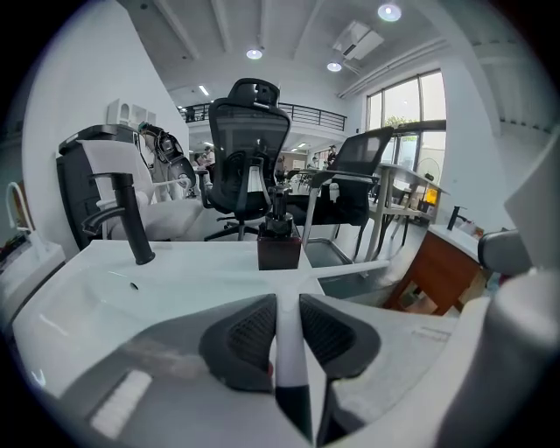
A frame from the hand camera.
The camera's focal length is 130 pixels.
Q: From this vantage point, how far off is the spot at pixel column 387, row 304, in metres?
A: 0.844m.
Q: camera to the spot at pixel column 214, row 288 distance pls
Give it in metres.
A: 0.157m.
Q: Does the camera see the spot at pixel column 221, row 117 from a shorter distance than the spot at pixel column 312, row 132? True or false?
A: True.
Q: Which of the spot at pixel column 362, row 241 or the spot at pixel column 334, row 199 is the shorter distance from the camera?
A: The spot at pixel column 334, row 199.
Q: Quick one: depth of the spot at pixel column 384, row 166, in metres?
A: 0.560m.
Q: What distance separates the spot at pixel column 362, row 241 from the spot at pixel column 384, row 166, in metres?
A: 0.983m.
Q: Straight-line distance, the spot at pixel column 387, row 304 to the spot at pixel column 214, row 288, in metres?
A: 1.309m.
